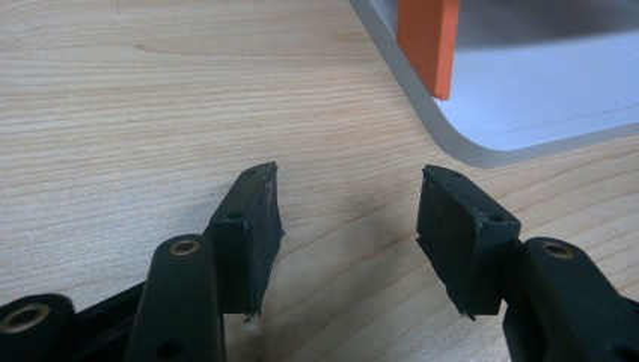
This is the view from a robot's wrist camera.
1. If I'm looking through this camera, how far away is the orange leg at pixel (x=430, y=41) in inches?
5.1 in
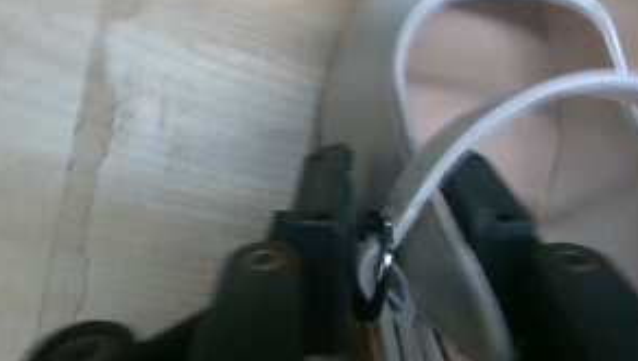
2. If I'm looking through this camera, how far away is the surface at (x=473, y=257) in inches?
3.0 in
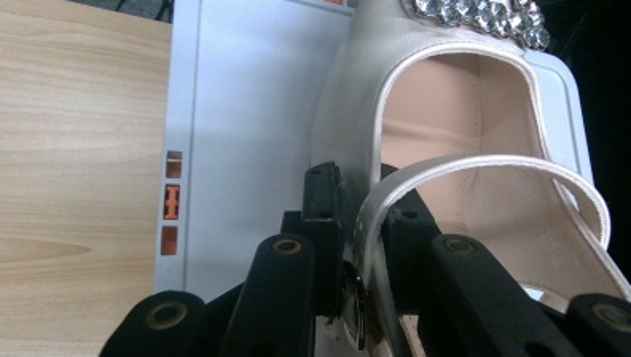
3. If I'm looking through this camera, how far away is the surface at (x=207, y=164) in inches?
5.1 in
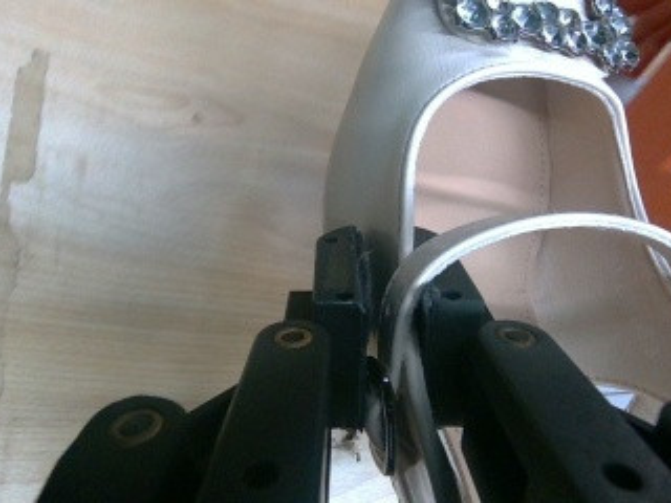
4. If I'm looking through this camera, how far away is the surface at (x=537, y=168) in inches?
6.3 in
